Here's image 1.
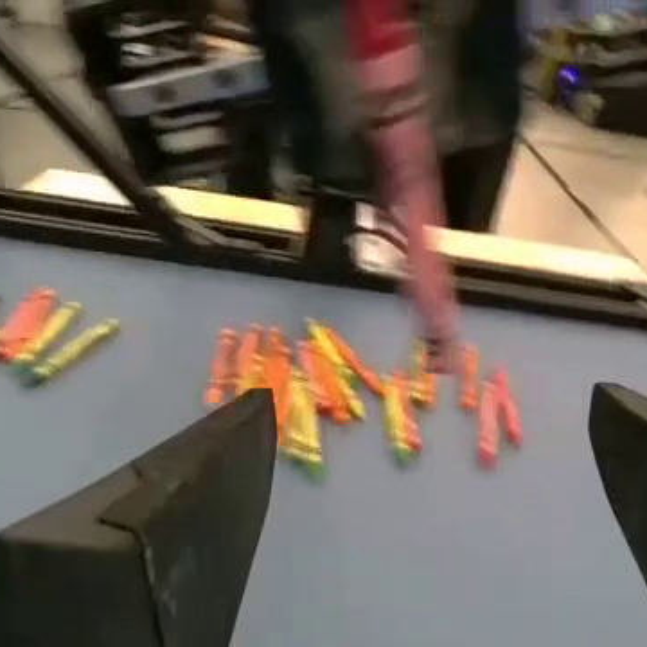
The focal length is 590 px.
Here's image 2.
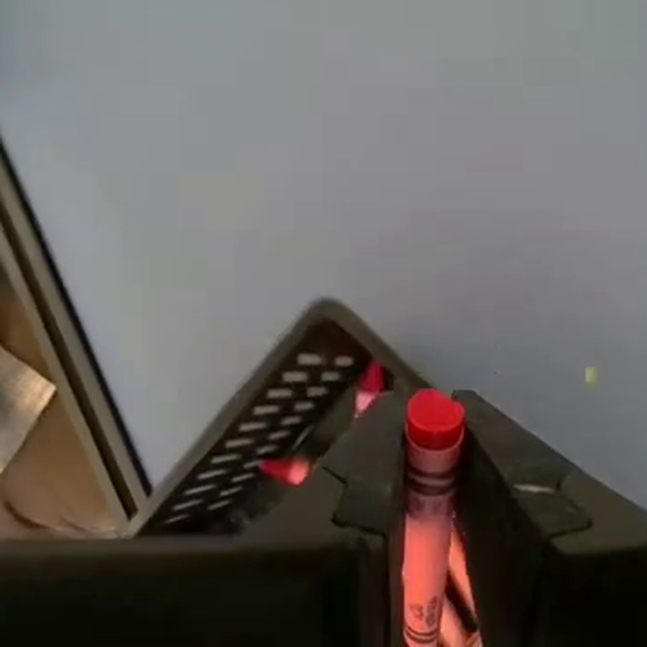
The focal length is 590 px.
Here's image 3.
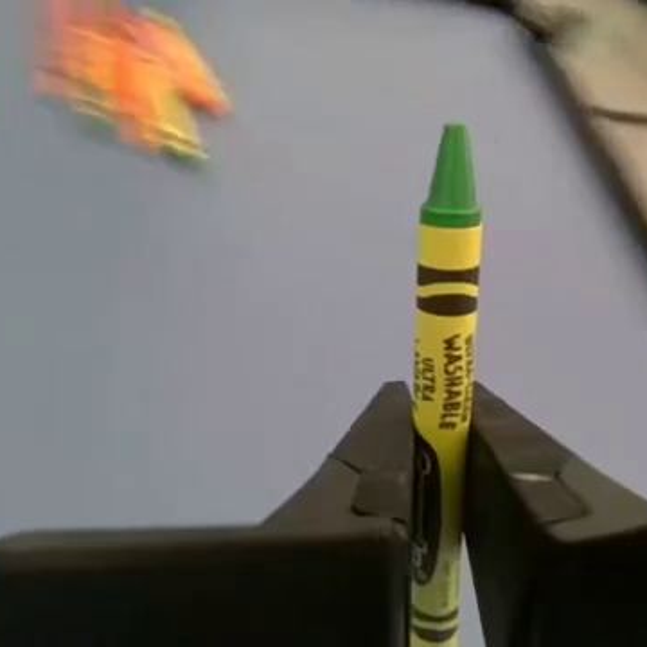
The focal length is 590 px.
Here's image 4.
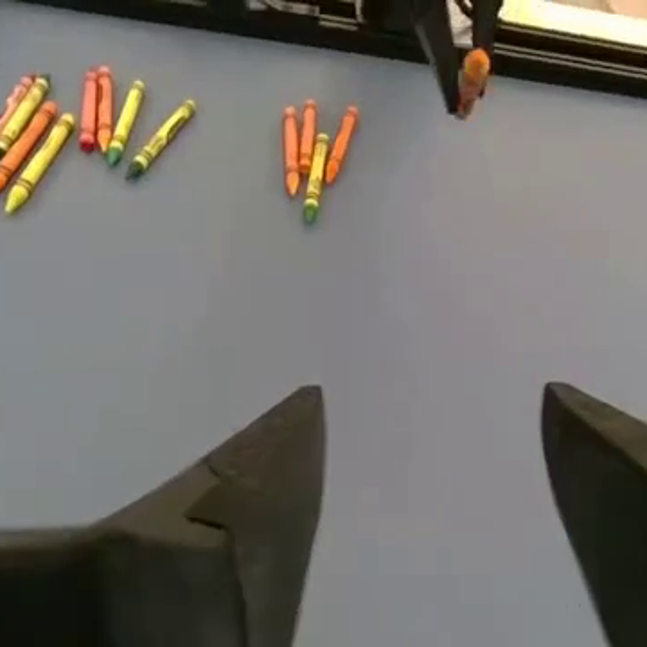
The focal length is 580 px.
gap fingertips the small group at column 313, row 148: 0.330 metres
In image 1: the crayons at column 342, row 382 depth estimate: 0.437 metres
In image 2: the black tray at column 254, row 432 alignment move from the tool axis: 0.047 metres to the left / 0.038 metres down
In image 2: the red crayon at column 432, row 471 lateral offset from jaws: 0.002 metres to the left
